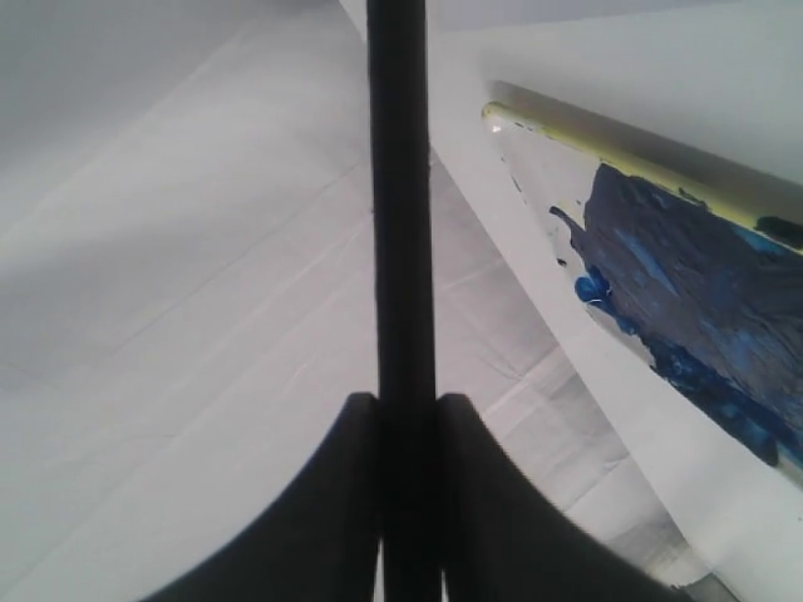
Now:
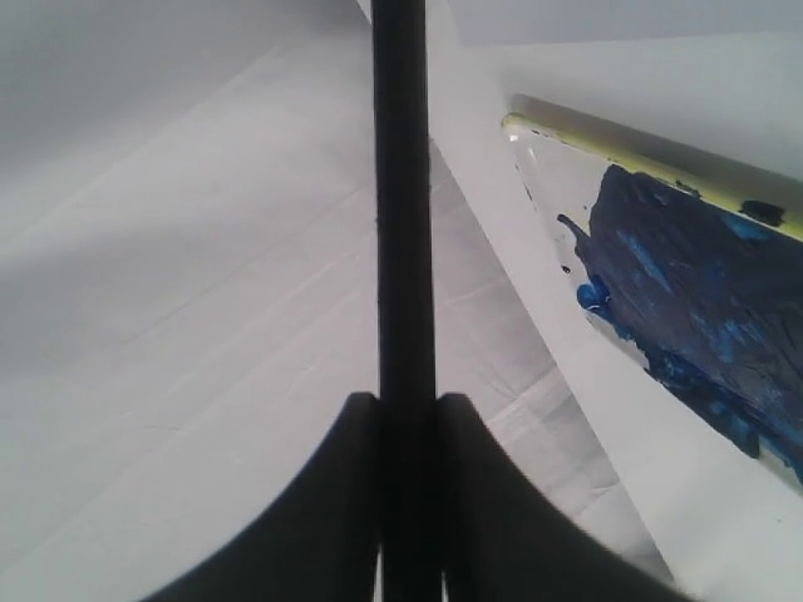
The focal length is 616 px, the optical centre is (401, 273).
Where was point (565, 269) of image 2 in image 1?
[561, 261]
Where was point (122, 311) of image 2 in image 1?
[105, 320]
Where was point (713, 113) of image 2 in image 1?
[719, 114]
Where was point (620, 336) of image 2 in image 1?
[623, 331]
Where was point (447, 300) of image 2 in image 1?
[443, 286]
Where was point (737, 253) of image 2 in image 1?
[750, 266]
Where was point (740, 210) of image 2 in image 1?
[755, 227]
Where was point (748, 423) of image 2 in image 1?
[764, 429]
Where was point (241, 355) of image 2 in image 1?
[233, 356]
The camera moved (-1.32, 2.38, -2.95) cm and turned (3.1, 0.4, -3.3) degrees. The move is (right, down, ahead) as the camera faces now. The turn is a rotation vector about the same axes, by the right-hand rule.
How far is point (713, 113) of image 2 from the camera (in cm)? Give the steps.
Match in image 1: (719, 114)
Lens distortion: small
Without the rotation = (719, 114) rotated by (-3.1, -0.4, 3.3) degrees = (717, 168)
Shift in y = 168 − 113 = 55 px
Pixels from centre = 168 − 273 = -105 px
Depth = (focal length × move down − pixels from centre × move ahead) ÷ shift = (616 × 2.38 − (-105) × (-2.95)) ÷ 55 = (1466.08 − 309.75) ÷ 55 = 1156.33 ÷ 55 = 21.0 cm
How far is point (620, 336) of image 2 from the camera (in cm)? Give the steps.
Match in image 1: (623, 331)
Lens distortion: small
Without the rotation = (623, 331) rotated by (-3.1, -0.4, 3.3) degrees = (615, 377)
Shift in y = 377 − 336 = 41 px
Pixels from centre = 377 − 273 = 104 px
Depth = (focal length × move down − pixels from centre × move ahead) ÷ shift = (616 × 2.38 − 104 × (-2.95)) ÷ 41 = (1466.08 − (-306.8)) ÷ 41 = 1772.88 ÷ 41 = 43.2 cm
